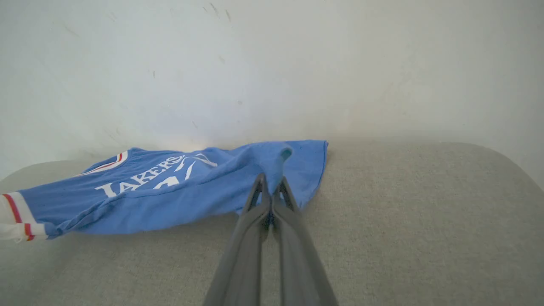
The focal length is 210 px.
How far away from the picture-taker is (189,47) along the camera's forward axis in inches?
14.13

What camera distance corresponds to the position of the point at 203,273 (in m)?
0.227

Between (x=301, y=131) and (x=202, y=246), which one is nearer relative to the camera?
(x=202, y=246)

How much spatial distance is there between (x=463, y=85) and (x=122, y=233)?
0.578 metres

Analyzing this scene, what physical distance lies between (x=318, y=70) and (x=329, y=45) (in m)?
0.043

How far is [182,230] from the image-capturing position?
0.895 feet

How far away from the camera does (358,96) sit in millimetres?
384

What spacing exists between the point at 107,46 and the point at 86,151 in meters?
0.430

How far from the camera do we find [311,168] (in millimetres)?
321

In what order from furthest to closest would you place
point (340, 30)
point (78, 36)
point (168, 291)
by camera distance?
point (78, 36) → point (340, 30) → point (168, 291)

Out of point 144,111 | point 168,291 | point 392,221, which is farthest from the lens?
point 144,111

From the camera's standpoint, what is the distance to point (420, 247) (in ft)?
0.708

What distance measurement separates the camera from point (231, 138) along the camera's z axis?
0.512 meters

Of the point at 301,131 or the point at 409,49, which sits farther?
the point at 301,131

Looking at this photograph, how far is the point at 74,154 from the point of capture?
2.196ft

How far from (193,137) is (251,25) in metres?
0.307

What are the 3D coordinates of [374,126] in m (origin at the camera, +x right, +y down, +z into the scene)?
(0.214, -0.053, 0.427)

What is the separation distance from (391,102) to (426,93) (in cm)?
5.6

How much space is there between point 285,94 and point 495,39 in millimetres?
326

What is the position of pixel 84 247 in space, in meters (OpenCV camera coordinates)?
(-0.254, 0.132, 0.277)

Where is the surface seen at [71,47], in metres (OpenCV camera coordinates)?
(-0.385, -0.202, 0.388)

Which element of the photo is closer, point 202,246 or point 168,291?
point 168,291

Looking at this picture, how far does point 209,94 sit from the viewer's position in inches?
16.74
